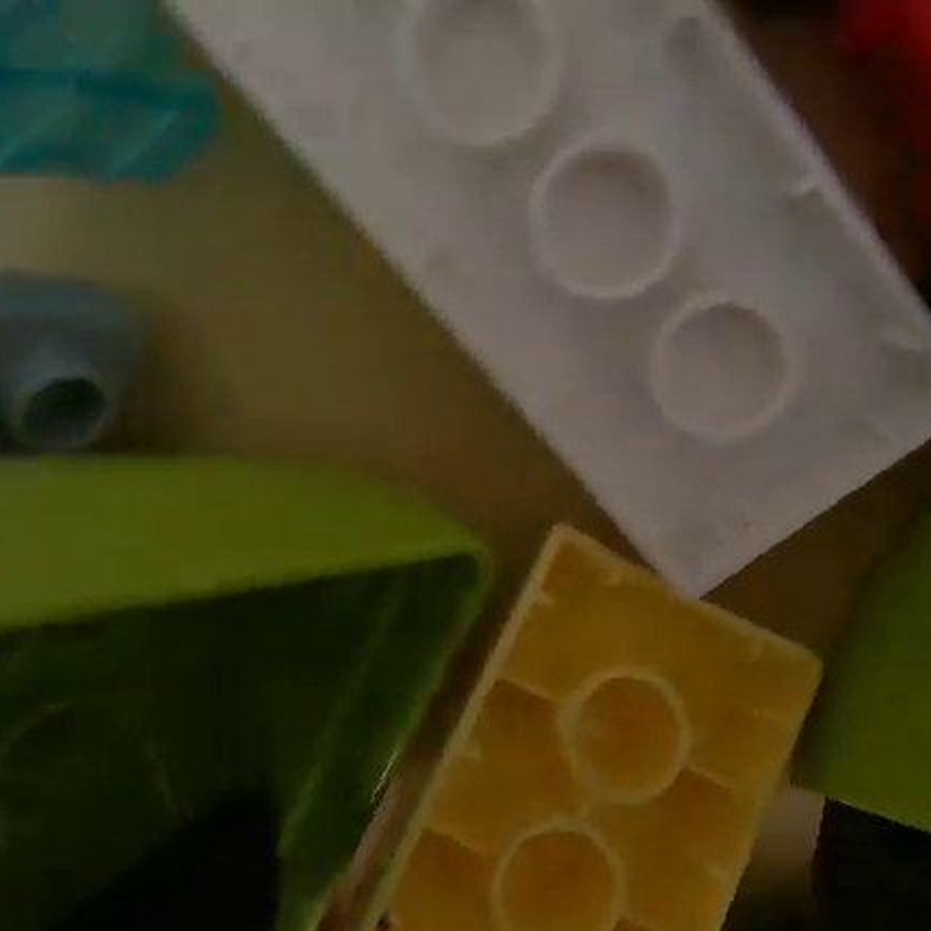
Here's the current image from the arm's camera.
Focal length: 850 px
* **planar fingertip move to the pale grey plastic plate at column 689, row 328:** Right 1 cm, up 6 cm
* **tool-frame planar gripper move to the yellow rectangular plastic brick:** Right 1 cm, up 1 cm
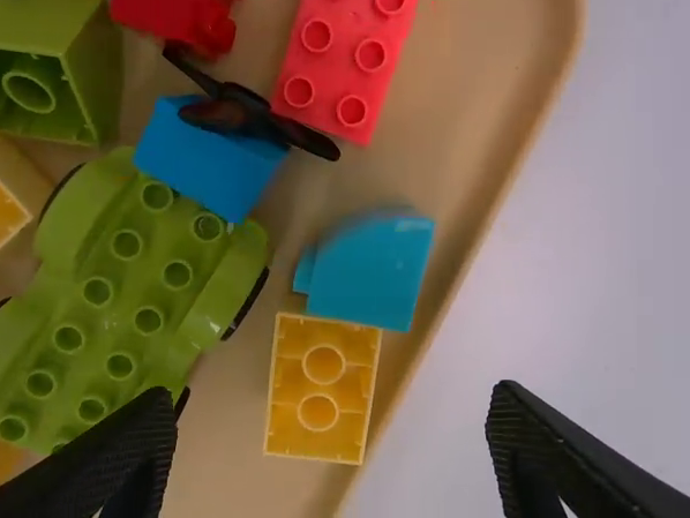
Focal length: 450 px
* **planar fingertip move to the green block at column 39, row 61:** Left 8 cm, up 6 cm
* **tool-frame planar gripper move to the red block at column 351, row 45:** Right 1 cm, up 7 cm
